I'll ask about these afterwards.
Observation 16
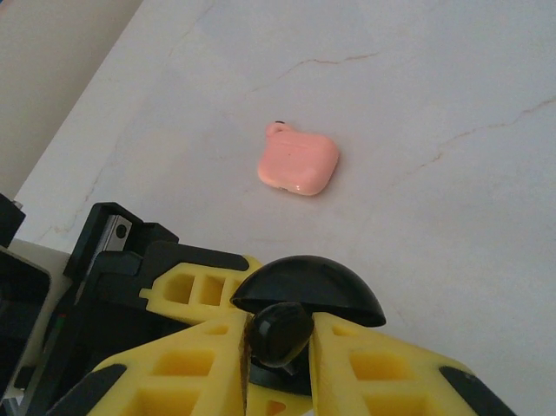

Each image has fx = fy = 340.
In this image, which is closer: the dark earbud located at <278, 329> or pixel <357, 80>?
the dark earbud located at <278, 329>

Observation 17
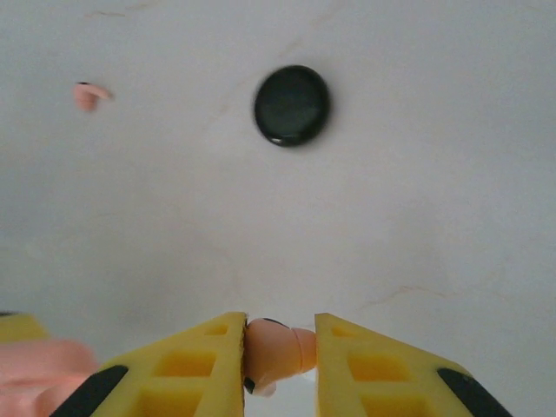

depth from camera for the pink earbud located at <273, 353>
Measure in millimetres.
about 84mm

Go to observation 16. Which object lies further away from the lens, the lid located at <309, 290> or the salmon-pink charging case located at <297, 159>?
the salmon-pink charging case

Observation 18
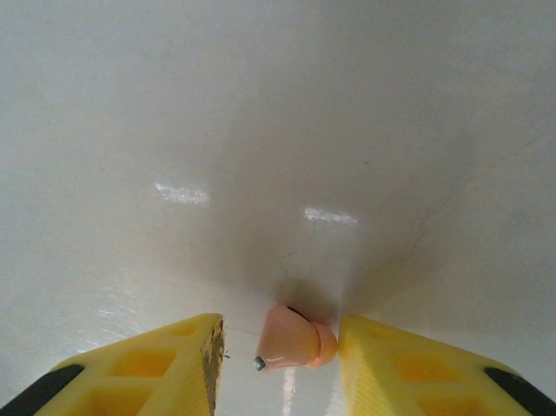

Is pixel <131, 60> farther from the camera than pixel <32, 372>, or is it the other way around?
pixel <32, 372>

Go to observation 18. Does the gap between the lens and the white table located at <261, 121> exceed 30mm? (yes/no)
yes

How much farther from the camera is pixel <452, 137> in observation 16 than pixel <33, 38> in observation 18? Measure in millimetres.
139mm

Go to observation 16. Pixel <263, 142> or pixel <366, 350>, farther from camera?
pixel <263, 142>

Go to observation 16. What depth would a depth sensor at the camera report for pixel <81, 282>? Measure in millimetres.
about 134mm

